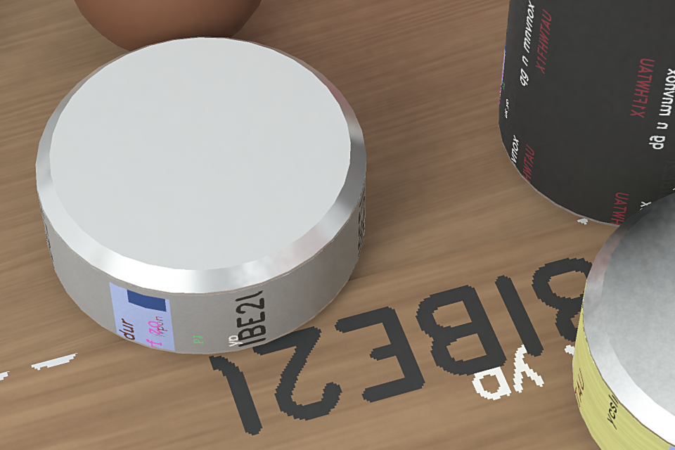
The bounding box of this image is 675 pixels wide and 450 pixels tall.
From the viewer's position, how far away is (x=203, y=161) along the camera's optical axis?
1.652ft

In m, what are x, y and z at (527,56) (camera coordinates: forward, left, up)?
(0.506, -0.049, 0.043)

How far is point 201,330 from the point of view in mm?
496

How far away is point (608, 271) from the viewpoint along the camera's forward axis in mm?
483

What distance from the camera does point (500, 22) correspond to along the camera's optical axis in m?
0.582

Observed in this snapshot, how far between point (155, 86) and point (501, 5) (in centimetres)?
12.1

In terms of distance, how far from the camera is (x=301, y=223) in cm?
49.2

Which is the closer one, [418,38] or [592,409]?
[592,409]

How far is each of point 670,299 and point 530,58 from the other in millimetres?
73

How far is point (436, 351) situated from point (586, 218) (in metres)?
0.058

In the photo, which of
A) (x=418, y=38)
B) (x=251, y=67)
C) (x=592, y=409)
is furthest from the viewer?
(x=418, y=38)

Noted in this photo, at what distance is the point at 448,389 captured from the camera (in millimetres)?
504

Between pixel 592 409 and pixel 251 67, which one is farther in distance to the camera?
pixel 251 67

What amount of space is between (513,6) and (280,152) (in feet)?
0.232

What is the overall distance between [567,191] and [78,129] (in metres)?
0.130

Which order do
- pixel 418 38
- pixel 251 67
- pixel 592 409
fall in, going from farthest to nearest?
pixel 418 38 → pixel 251 67 → pixel 592 409

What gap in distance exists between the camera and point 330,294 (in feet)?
1.678

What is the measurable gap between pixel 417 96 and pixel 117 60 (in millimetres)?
91

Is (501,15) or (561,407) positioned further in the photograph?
(501,15)

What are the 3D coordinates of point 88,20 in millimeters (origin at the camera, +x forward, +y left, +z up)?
(552, 69, 57)

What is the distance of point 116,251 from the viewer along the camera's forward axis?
1.596 feet

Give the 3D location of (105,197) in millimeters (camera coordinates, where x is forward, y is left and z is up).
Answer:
(496, 58, 7)

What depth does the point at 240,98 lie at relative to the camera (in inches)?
20.34
